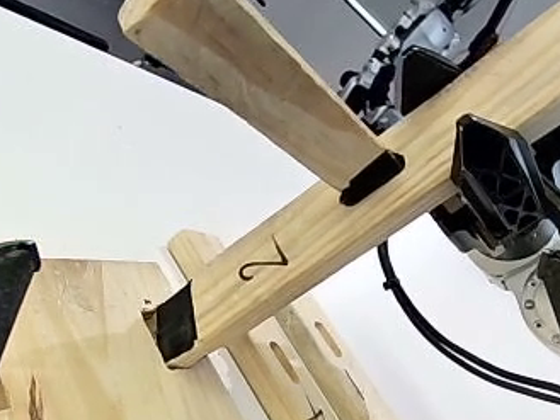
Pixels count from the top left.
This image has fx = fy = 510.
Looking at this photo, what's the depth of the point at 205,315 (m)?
About 0.247 m from the camera.

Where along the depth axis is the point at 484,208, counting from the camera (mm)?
Somewhere near 198 mm.

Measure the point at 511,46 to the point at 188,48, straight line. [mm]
Best guess: 125 mm.

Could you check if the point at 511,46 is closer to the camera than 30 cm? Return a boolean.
True

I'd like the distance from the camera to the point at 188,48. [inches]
It's 6.1 in away.

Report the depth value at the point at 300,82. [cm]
The point at 300,82 sits about 17.9 cm away.

